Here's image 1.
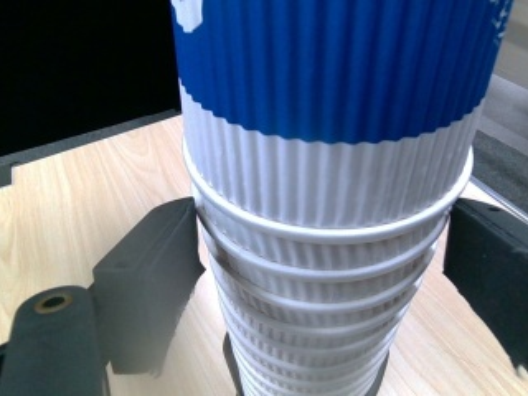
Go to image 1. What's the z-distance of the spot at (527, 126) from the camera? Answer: Somewhere near 1457 mm.
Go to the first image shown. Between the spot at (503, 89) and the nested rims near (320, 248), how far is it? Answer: 1834 mm or so.
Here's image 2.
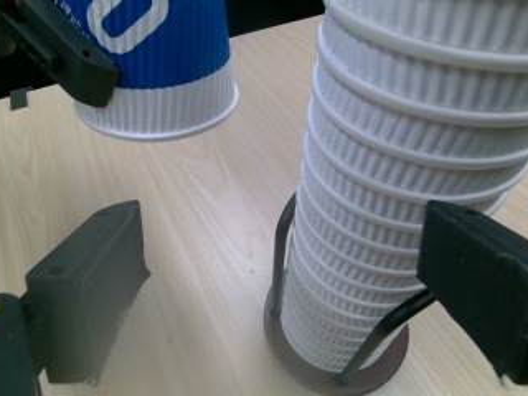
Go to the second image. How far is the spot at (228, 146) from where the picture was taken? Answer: I'd say 408 mm.
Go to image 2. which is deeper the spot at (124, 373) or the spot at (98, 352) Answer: The spot at (124, 373) is further away.
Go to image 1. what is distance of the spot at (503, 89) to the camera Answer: Maybe 1494 mm.
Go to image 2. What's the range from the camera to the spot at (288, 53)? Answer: The spot at (288, 53) sits about 534 mm away.
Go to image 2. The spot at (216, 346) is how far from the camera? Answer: Estimated at 268 mm.
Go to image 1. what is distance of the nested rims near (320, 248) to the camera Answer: About 68 mm from the camera.
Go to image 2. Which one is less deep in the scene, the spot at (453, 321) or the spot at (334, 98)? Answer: That would be the spot at (334, 98).
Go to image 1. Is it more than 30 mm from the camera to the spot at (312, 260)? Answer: Yep.
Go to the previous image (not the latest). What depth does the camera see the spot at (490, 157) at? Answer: Looks like 1440 mm.
